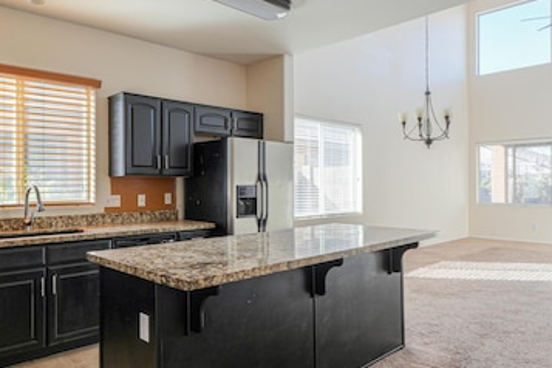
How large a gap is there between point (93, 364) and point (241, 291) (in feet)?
5.38

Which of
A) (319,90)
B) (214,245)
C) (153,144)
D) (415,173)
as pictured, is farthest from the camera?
(415,173)

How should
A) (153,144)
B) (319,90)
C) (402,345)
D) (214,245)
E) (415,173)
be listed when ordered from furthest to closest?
(415,173)
(319,90)
(153,144)
(402,345)
(214,245)

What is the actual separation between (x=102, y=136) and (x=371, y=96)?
4.59 m

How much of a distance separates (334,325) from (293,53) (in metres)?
3.36

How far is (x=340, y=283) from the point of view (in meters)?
2.87

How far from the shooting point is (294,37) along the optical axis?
4.55 m

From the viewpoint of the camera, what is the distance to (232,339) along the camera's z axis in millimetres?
2203

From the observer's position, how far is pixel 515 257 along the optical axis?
24.3 ft

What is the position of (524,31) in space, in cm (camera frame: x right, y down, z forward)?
(499, -307, 909)

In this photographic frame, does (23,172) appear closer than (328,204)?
Yes

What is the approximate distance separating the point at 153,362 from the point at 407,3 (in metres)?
3.37

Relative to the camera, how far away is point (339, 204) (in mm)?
6716

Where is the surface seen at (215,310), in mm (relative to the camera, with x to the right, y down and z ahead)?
(-298, 615, 2131)

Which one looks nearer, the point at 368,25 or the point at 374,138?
the point at 368,25

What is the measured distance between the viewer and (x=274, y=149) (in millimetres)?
4802

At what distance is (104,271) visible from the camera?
2268 millimetres

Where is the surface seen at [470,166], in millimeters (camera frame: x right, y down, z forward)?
(4282, -392, 9903)

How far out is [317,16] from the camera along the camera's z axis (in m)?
3.98

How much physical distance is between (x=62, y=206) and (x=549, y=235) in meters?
8.73

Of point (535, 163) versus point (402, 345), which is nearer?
point (402, 345)

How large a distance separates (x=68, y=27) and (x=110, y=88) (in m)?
0.65

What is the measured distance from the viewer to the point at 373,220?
23.7ft
